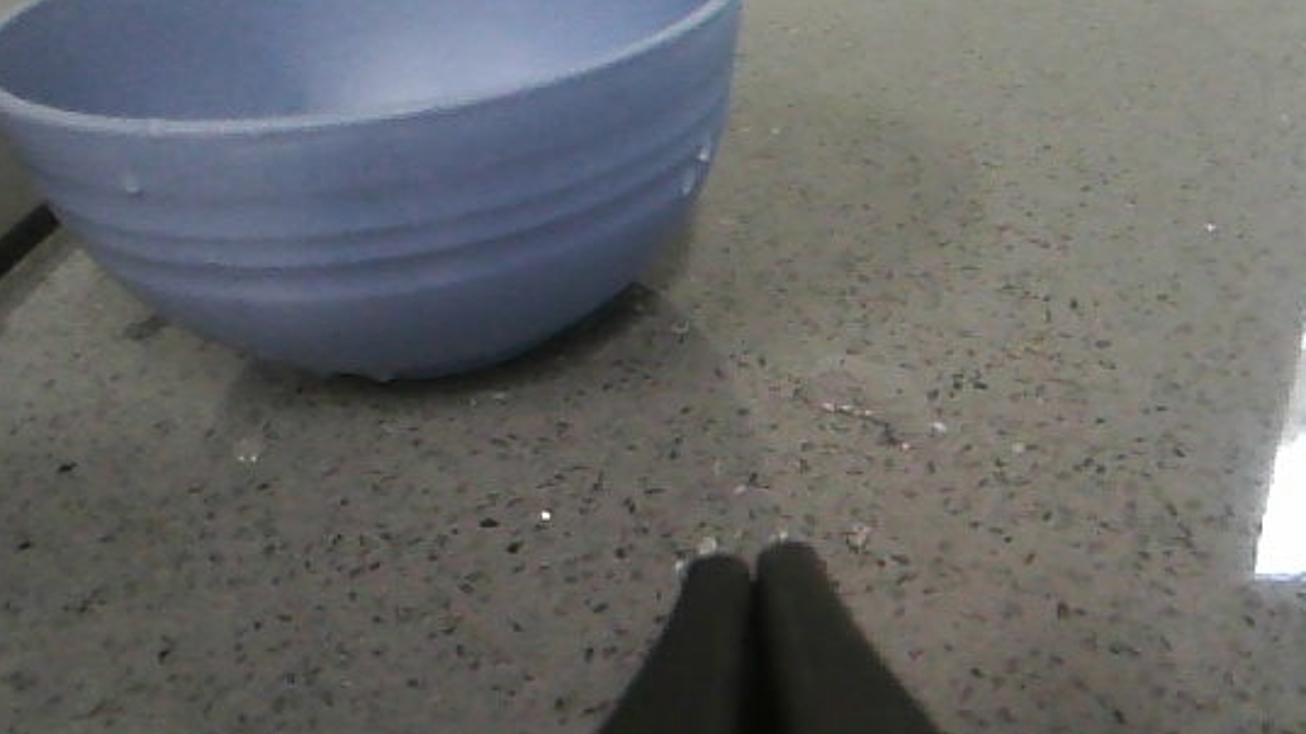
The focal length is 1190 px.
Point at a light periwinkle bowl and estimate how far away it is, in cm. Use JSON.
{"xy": [378, 144], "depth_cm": 18.4}
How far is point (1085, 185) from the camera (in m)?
0.318
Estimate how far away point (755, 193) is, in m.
0.323
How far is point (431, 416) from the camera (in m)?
0.241
